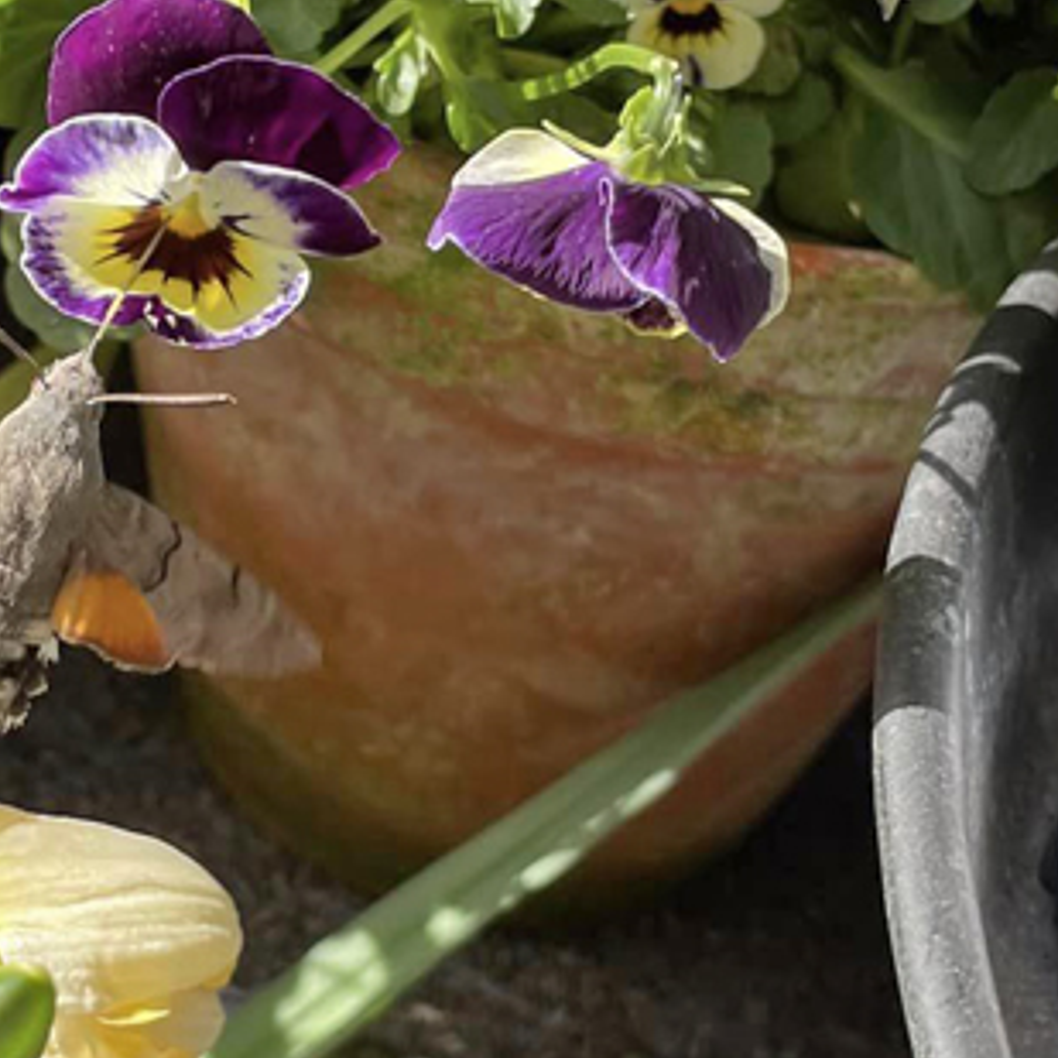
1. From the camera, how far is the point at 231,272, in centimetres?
I'd estimate 38.7 centimetres.
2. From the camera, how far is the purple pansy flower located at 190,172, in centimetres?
I'd estimate 38.1 centimetres.
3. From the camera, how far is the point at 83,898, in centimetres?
I'd estimate 39.2 centimetres.
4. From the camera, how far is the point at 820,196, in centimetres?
I'd estimate 43.9 centimetres.
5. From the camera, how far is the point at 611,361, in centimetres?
I'd estimate 43.1 centimetres.
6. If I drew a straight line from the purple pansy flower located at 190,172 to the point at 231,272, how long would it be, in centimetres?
Roughly 1.2 centimetres in a straight line.
